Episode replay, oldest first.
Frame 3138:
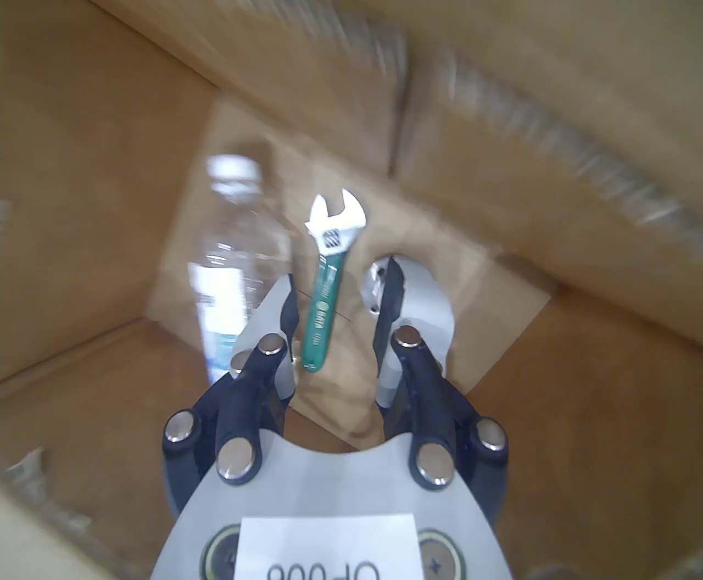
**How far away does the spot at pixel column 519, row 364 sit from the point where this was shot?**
0.176 metres.

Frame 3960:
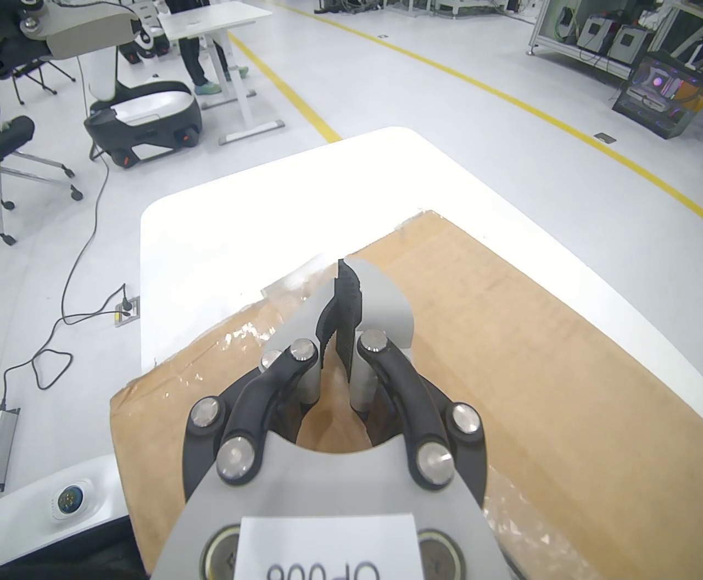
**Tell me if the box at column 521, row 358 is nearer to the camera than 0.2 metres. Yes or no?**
Yes.

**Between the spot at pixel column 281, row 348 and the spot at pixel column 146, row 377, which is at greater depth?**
The spot at pixel column 146, row 377.

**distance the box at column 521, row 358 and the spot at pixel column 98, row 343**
1.391 metres.

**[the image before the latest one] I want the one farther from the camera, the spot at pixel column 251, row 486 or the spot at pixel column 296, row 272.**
The spot at pixel column 296, row 272.

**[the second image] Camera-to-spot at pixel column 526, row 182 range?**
1.362 metres.

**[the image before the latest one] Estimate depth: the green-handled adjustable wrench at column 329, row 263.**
0.196 metres.

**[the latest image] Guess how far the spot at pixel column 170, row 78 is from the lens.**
2.476 metres.

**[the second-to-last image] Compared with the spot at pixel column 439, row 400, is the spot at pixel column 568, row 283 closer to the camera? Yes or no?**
No.

